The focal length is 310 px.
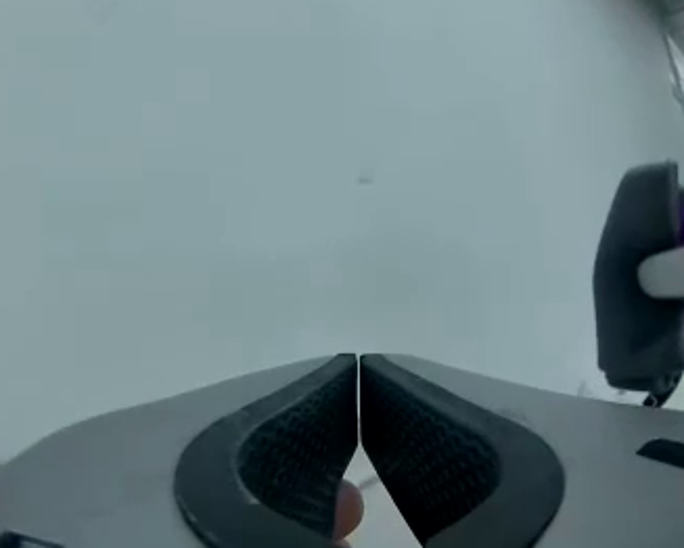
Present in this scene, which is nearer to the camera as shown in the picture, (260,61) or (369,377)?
(369,377)

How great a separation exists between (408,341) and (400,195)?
24.3 cm

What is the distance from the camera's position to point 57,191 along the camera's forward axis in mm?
311

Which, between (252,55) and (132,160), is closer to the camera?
(132,160)

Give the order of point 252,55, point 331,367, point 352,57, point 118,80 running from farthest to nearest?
point 352,57 → point 252,55 → point 118,80 → point 331,367

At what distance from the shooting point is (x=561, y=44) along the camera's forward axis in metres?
0.699

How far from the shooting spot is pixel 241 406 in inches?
3.19

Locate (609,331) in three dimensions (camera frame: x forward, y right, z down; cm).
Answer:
(16.7, 16.7, 4.5)

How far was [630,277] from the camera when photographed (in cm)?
15.1

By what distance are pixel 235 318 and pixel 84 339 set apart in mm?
196

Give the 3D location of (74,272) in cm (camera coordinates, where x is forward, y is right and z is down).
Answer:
(33.2, -33.0, 1.5)

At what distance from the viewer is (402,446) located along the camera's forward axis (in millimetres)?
95

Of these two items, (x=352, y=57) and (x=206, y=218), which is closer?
(x=206, y=218)

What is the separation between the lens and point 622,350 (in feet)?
0.520

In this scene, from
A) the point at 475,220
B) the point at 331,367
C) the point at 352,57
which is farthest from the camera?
the point at 475,220

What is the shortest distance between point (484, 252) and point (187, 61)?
604mm

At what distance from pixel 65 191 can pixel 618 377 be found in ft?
1.836

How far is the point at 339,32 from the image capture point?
431mm

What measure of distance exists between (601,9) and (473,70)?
1.233 meters

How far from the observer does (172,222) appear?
14.71 inches

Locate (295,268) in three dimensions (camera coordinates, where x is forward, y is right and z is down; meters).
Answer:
(0.443, -0.064, -0.006)

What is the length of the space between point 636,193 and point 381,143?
1.301 ft

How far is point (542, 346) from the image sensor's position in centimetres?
68.2
